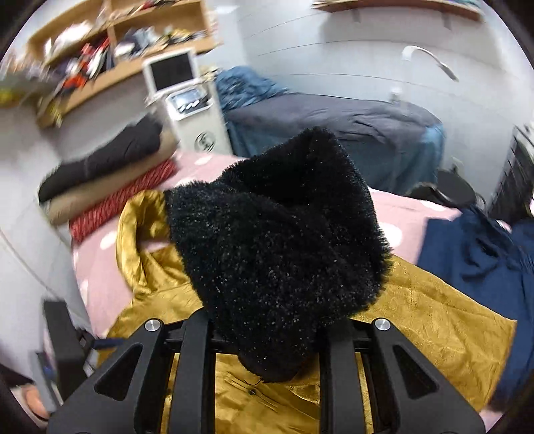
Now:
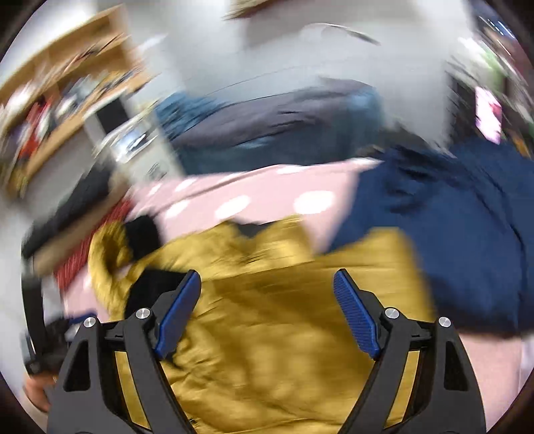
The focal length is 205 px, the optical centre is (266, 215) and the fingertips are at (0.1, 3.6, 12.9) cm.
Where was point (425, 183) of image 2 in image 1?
[491, 259]
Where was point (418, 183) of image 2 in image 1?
[487, 257]
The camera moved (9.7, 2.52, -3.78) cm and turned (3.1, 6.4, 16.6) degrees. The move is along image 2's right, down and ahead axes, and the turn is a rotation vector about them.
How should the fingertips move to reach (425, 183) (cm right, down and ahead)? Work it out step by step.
In image 1: (491, 259)
Lens distortion: too large to triangulate
Estimated depth ~ 23.1 cm
Right of the camera ~ 23.3 cm
Down from the camera ~ -4.8 cm
Offset = (right, down, depth) - fingertips = (23.3, -4.8, 23.1) - (0.1, 3.6, 12.9) = (23.2, -8.4, 10.2) cm
Between the fingers? no
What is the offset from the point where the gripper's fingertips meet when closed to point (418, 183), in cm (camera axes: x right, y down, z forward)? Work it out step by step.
In image 1: (487, 257)
Lens distortion: too large to triangulate
Estimated depth ~ 23.7 cm
Right of the camera ~ 22.2 cm
Down from the camera ~ -4.8 cm
Offset = (right, down, depth) - fingertips = (22.2, -4.8, 23.7) - (0.1, 3.6, 12.9) = (22.1, -8.4, 10.8) cm
Between the fingers? no
